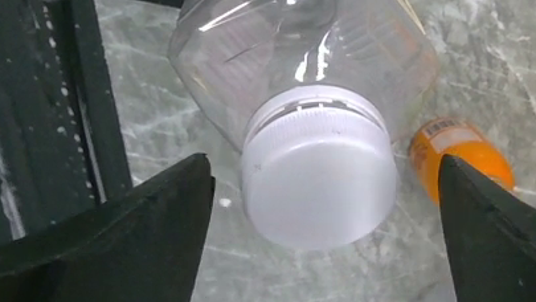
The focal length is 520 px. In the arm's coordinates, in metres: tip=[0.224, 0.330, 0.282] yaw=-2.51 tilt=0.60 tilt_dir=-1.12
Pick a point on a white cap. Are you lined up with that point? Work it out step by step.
White cap: pixel (319, 171)
Going straight down, the gripper lands at: (323, 167)
Error right in the image ≈ -0.002 m
Error up in the image ≈ 0.009 m
Image right, in the arm's axes = (cos(yaw), sin(yaw)) = (cos(-2.51), sin(-2.51)) = (-0.807, -0.590)
Image up, in the arm's axes = (-sin(yaw), cos(yaw)) = (0.590, -0.807)
Move = error right × image right + error up × image up = -0.002 × (-0.807, -0.590) + 0.009 × (0.590, -0.807) = (0.007, -0.006) m
New position = tip + move = (0.224, 0.330) + (0.007, -0.006) = (0.231, 0.324) m
Distance to move = √(0.007² + (-0.006)²) = 0.009 m
Lined up (within 0.02 m)? 0.009 < 0.02, so yes
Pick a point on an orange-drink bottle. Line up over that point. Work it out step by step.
Orange-drink bottle: pixel (447, 135)
Going straight down, the gripper lands at: (323, 167)
Error right in the image ≈ 0.113 m
Error up in the image ≈ -0.080 m (as if seen from straight overhead; perspective puts the point's pixel above the landing spot)
Image right, in the arm's axes = (cos(yaw), sin(yaw)) = (cos(-2.51), sin(-2.51)) = (-0.807, -0.590)
Image up, in the arm's axes = (-sin(yaw), cos(yaw)) = (0.590, -0.807)
Move = error right × image right + error up × image up = 0.113 × (-0.807, -0.590) + (-0.080) × (0.590, -0.807) = (-0.138, -0.002) m
New position = tip + move = (0.224, 0.330) + (-0.138, -0.002) = (0.086, 0.328) m
Distance to move = √((-0.138)² + (-0.002)²) = 0.138 m
Lined up already (within 0.02 m)? 0.138 ≥ 0.02, so no
